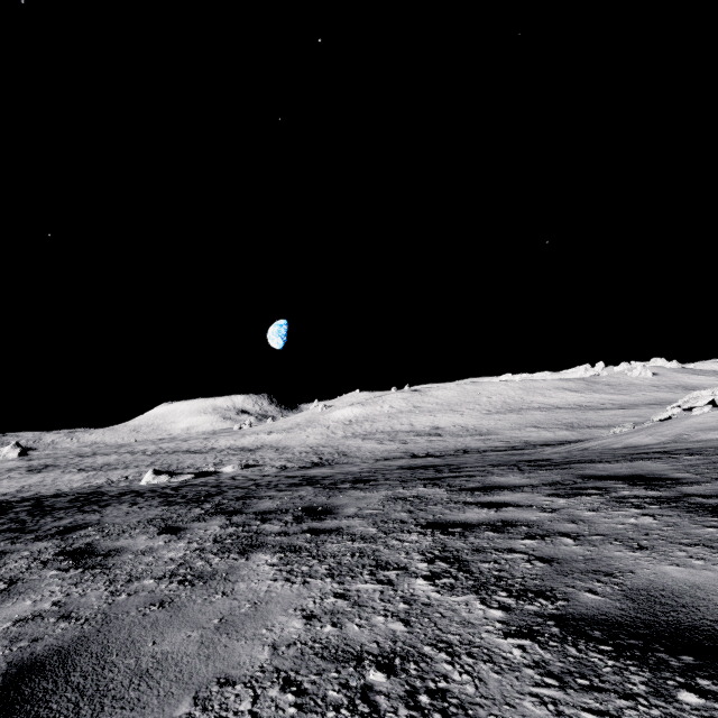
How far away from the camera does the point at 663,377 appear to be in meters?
77.6

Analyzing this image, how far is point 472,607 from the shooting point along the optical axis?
5.76 ft

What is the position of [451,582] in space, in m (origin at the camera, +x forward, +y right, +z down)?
(2.08, 0.54, 1.30)

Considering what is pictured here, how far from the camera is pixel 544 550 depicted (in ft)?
8.05

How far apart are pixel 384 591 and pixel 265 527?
2.69 metres

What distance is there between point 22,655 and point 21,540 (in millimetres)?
4891

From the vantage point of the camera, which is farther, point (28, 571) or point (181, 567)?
point (28, 571)

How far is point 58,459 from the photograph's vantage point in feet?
255

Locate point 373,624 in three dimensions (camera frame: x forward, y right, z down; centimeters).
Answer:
(170, 7, 126)

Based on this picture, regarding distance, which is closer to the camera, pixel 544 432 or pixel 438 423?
pixel 544 432

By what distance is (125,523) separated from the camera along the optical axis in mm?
5855

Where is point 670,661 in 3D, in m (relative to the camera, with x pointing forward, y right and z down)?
(1.22, 1.06, 1.03)

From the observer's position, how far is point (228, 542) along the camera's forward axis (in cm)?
376

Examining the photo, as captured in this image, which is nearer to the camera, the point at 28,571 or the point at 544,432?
the point at 28,571

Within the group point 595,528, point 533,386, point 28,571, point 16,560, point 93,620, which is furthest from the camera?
point 533,386

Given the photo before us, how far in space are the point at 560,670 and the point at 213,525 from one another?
15.1 ft

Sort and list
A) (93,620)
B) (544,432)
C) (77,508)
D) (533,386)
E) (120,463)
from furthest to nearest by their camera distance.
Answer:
(533,386) > (120,463) > (544,432) > (77,508) > (93,620)

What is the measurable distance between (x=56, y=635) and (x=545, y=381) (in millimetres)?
86981

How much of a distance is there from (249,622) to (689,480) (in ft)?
15.7

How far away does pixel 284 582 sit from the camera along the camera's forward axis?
2.39 meters

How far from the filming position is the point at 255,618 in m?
1.90

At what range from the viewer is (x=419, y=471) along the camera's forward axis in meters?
9.81

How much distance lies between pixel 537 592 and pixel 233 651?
149cm
